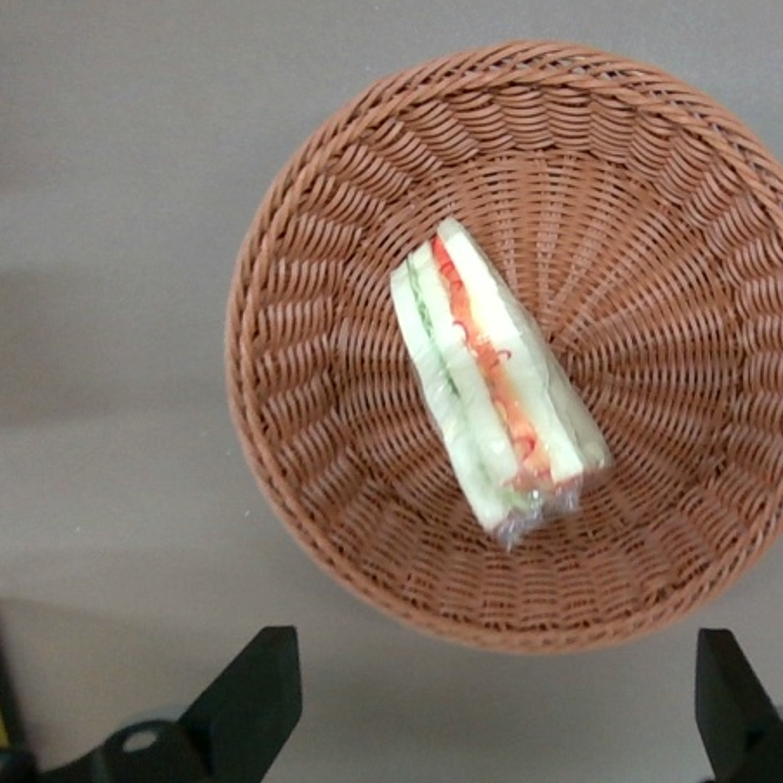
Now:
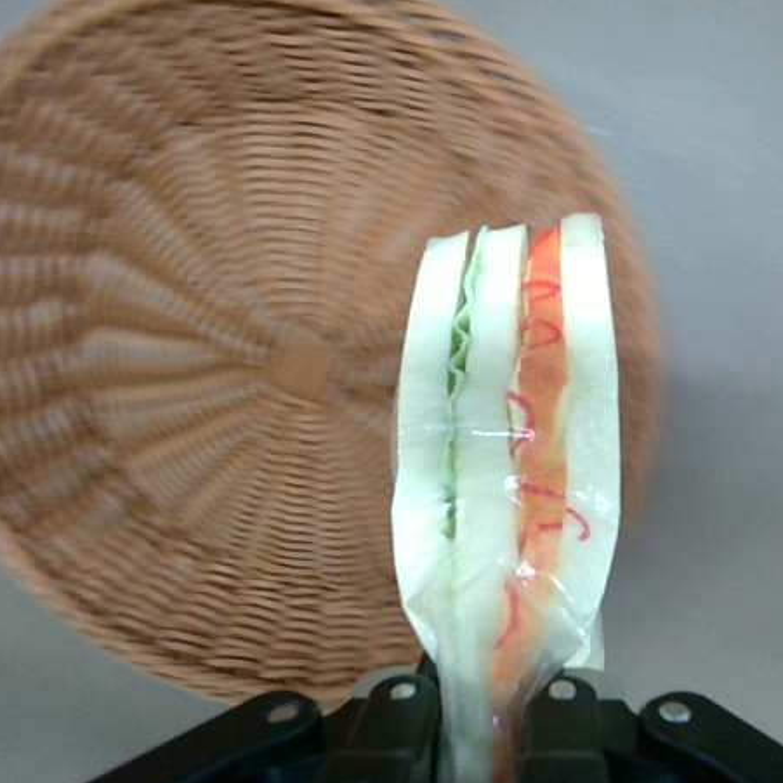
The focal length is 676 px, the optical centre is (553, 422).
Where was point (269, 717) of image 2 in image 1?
on the gripper
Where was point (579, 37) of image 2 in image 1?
[686, 40]
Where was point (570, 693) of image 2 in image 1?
on the gripper
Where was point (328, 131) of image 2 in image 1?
[507, 175]
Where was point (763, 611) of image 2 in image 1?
out of view
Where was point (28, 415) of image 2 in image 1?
[324, 468]
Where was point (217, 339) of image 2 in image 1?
hidden
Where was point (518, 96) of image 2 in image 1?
[681, 104]
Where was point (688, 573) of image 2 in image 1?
out of view
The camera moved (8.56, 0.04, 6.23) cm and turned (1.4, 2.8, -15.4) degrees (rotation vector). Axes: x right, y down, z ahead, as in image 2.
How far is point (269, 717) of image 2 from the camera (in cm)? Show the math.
Same point in image 1: it moves with the camera, so can't triangulate
Estimated depth: about 10.6 cm
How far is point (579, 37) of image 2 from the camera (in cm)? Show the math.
Same point in image 1: (686, 40)
Lens distortion: small
With the camera's turn undone = (686, 40) rotated by (-1.4, -2.8, 15.4) degrees = (743, 109)
Parallax in x = 743 - 579 = 164 px
Pixels from centre = 743 - 553 = 190 px
Depth = (focal length * move right - pixels from centre * move ahead) / parallax = (676 * 8.56 - 190 * 6.23) / 164 = (5786.56 - 1183.7) / 164 = 4602.86 / 164 = 28.1 cm
